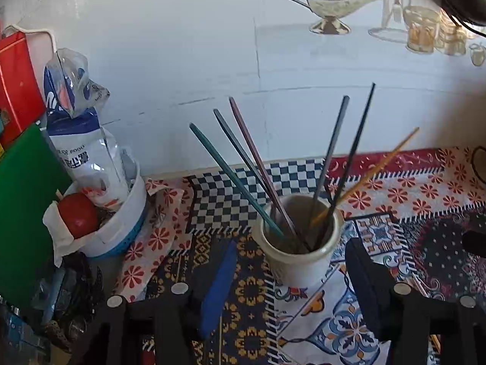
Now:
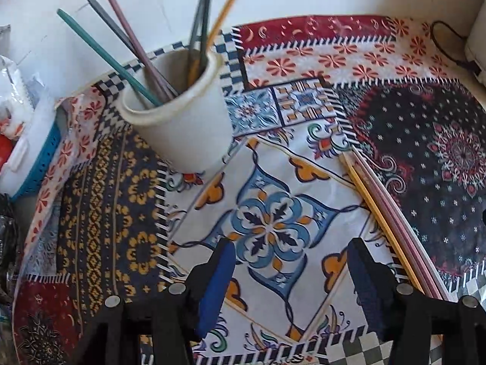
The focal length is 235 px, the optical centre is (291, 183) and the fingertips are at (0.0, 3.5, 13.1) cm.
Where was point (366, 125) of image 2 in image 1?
[422, 255]
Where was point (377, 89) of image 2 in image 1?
[430, 222]
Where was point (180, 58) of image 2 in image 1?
[303, 203]
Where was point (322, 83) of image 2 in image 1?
[391, 218]
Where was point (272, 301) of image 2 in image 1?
out of view
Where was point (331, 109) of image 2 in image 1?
[398, 242]
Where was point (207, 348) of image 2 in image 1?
out of view
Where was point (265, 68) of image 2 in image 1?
[347, 200]
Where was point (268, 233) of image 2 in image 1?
[356, 334]
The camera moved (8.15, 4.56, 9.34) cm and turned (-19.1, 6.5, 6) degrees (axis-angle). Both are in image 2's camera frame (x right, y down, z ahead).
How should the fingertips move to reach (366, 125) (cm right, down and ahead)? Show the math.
In image 1: (422, 255)
Lens distortion: too large to triangulate
Depth by eye ≈ 24.5 cm
Right of the camera ≈ 8.3 cm
Down from the camera ≈ -6.5 cm
From the fingertips = (right, down, depth) - fingertips = (8.3, -6.5, 24.5) - (0.0, 3.5, 13.1) = (8.3, -10.0, 11.4) cm
Is that point where the fingertips would close? no
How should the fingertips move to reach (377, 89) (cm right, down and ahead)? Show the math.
In image 1: (430, 222)
Lens distortion: too large to triangulate
Depth by eye ≈ 27.3 cm
Right of the camera ≈ 11.2 cm
Down from the camera ≈ -12.3 cm
From the fingertips = (right, down, depth) - fingertips = (11.2, -12.3, 27.3) - (0.0, 3.5, 13.1) = (11.2, -15.8, 14.2) cm
Is that point where the fingertips would close? no
